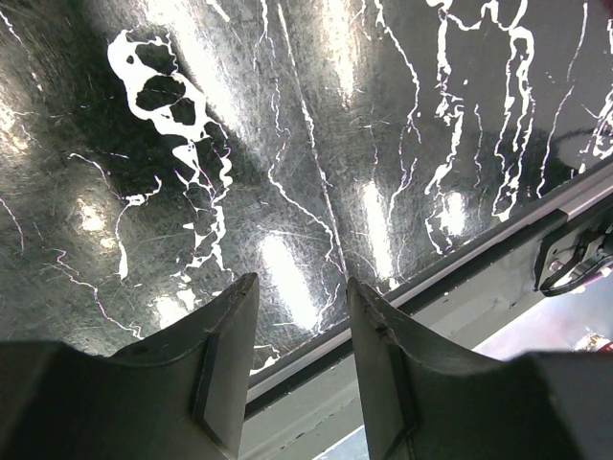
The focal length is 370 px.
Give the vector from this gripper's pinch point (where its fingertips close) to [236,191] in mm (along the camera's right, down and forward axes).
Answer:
(-31, -38, 19)

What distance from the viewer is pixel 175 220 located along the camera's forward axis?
0.163 metres

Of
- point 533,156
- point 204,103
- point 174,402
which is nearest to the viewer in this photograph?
point 174,402

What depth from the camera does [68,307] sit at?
16.1cm

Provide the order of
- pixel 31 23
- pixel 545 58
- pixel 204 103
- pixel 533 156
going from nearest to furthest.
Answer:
pixel 31 23 < pixel 204 103 < pixel 545 58 < pixel 533 156

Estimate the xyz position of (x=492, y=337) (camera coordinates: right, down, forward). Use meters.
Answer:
(0.197, 0.111, 0.395)

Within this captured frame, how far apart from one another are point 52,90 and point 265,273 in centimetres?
12.4

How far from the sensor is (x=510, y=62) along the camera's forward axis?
20.3 cm

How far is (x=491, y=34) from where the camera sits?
188 mm

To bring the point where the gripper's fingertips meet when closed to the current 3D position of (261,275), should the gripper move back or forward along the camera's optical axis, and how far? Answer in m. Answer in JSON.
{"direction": "forward", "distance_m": 0.053}

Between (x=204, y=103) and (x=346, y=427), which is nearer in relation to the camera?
(x=204, y=103)

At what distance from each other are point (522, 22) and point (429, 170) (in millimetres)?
87

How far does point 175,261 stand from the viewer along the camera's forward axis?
0.173m

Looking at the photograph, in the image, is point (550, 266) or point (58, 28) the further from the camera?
point (550, 266)

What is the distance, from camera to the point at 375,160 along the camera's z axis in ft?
0.646

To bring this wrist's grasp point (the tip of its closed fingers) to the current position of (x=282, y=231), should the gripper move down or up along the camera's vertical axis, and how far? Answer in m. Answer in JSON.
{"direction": "up", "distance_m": 0.020}

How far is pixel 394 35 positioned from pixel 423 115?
0.047 meters

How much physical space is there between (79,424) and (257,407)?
10.02 inches

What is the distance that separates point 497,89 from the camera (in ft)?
0.690

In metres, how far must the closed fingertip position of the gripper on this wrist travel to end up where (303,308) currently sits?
0.088

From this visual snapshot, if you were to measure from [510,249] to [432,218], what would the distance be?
4.70 inches

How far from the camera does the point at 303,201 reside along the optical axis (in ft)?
0.621

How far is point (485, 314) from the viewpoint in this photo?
354 mm

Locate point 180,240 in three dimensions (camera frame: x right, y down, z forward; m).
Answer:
(-0.058, 0.003, 0.169)

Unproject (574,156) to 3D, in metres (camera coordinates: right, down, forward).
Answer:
(0.207, -0.060, 0.287)

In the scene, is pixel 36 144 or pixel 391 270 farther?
pixel 391 270

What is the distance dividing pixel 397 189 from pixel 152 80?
139 mm
